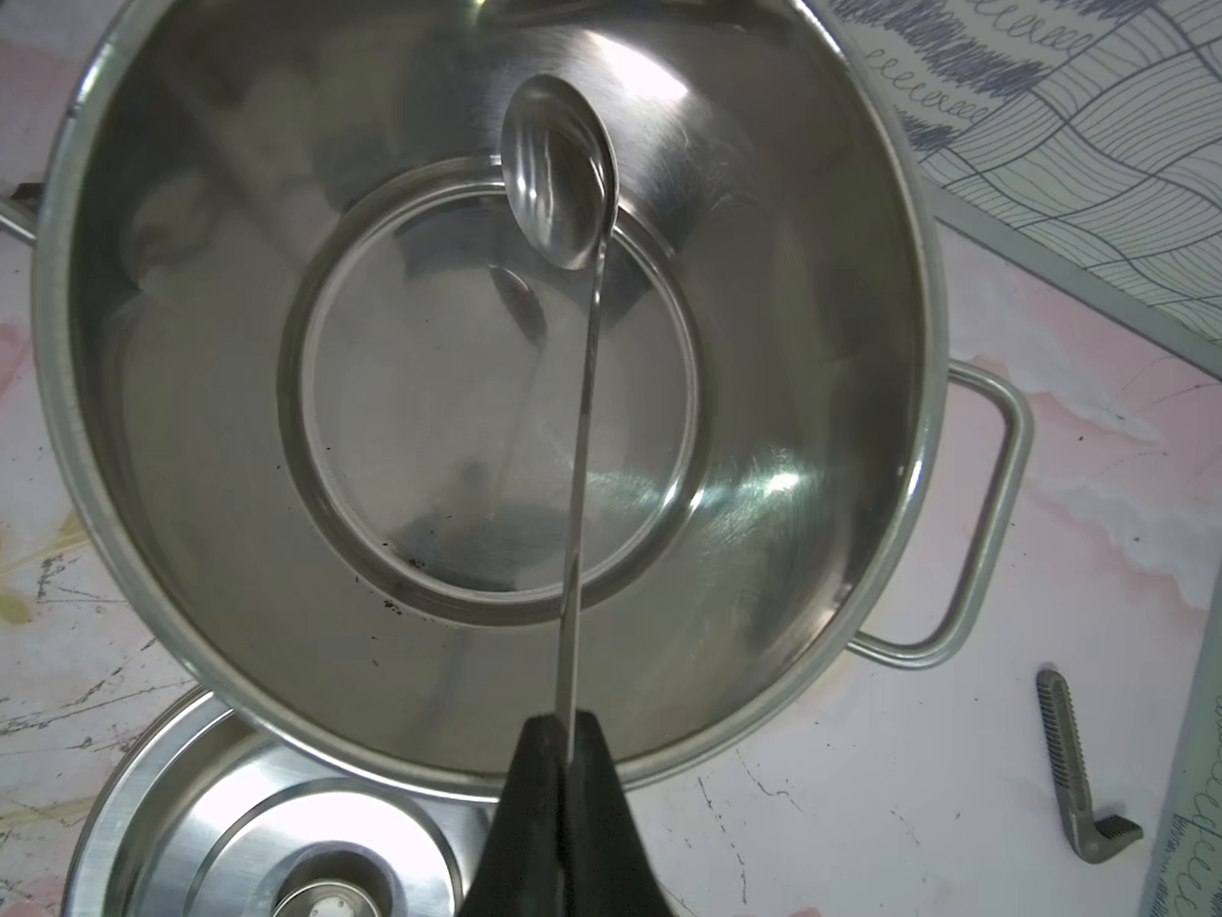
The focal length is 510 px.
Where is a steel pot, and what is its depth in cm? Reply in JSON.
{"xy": [310, 406], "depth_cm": 29.2}
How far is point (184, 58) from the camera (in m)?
0.146
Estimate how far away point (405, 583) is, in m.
0.297
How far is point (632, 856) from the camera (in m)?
0.063
